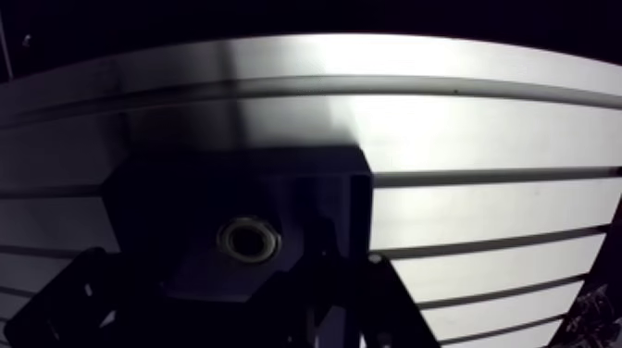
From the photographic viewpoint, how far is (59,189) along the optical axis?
18.5cm

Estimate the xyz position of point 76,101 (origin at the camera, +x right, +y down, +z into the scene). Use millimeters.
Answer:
(-123, -44, 156)

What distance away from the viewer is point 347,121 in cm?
16.6

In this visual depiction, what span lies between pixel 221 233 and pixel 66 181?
0.11 meters

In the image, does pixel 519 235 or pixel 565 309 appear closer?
pixel 519 235

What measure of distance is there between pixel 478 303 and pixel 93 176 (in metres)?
0.27

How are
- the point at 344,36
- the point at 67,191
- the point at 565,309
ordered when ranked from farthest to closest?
1. the point at 565,309
2. the point at 67,191
3. the point at 344,36

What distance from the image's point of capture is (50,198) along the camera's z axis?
7.24 inches

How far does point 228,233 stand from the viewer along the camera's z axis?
0.17 meters

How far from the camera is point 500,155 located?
0.571 ft

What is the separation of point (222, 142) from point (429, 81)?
0.10m

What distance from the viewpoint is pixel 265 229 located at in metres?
0.17

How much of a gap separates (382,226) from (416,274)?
1.86 inches

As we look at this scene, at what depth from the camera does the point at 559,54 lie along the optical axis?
0.15 meters

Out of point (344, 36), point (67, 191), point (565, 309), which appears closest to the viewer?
point (344, 36)

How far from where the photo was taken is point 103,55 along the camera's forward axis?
14.9 cm

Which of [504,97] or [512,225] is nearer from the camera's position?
[504,97]

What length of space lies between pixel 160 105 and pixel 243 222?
71mm

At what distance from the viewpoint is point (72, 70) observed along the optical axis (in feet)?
0.49

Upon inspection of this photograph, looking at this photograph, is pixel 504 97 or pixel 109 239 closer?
pixel 504 97

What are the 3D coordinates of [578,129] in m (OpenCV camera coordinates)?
(0.164, -0.033, 0.166)

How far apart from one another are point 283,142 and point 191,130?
0.05m

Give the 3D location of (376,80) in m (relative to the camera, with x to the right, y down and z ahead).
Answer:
(0.033, -0.049, 0.162)
